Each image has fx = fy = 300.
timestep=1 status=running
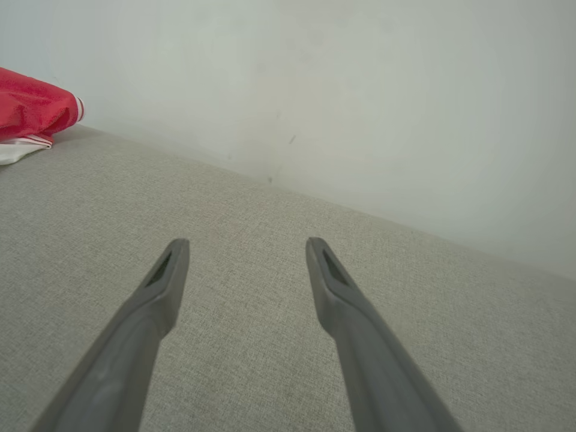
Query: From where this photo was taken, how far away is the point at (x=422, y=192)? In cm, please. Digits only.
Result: 48.4
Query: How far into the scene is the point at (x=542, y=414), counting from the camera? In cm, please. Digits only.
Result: 20.1
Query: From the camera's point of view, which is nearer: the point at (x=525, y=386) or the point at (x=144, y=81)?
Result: point at (x=525, y=386)
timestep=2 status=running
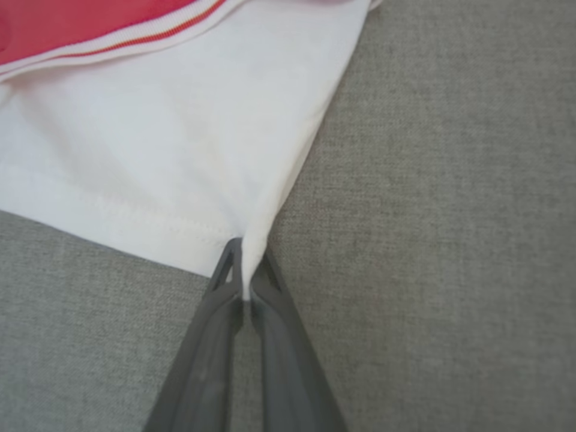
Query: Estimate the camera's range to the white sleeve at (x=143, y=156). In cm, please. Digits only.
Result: 10.3
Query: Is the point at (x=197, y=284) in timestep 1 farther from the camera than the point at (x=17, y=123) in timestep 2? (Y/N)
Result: Y
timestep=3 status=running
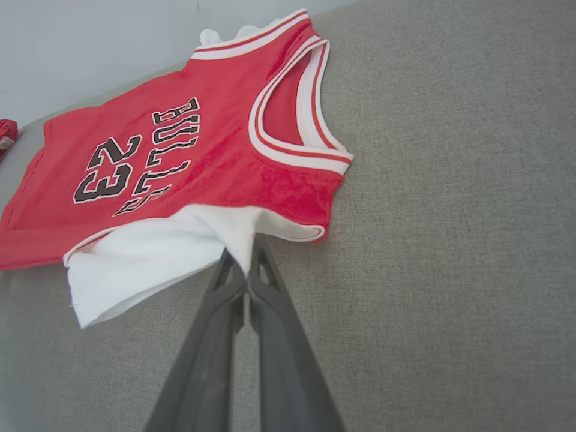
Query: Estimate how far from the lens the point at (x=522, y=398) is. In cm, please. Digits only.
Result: 14.5
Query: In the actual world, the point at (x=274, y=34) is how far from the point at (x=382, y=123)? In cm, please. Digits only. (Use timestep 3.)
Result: 17.5
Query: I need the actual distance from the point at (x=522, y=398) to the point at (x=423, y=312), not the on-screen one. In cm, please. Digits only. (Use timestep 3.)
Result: 5.5
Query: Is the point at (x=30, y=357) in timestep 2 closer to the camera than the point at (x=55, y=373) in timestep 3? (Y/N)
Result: Y
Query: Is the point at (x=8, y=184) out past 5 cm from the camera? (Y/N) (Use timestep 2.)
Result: Y
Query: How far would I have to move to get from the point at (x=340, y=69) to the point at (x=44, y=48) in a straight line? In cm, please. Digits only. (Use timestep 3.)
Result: 64.5
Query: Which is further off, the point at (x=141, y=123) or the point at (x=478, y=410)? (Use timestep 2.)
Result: point at (x=141, y=123)
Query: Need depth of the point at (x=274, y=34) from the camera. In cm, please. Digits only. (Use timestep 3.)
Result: 31.4
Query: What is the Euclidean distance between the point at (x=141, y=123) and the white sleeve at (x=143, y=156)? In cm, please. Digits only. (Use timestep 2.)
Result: 1.3
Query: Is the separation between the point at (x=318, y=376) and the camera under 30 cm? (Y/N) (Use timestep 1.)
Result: Y
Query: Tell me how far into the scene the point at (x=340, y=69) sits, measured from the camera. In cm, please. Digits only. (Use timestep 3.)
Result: 26.9
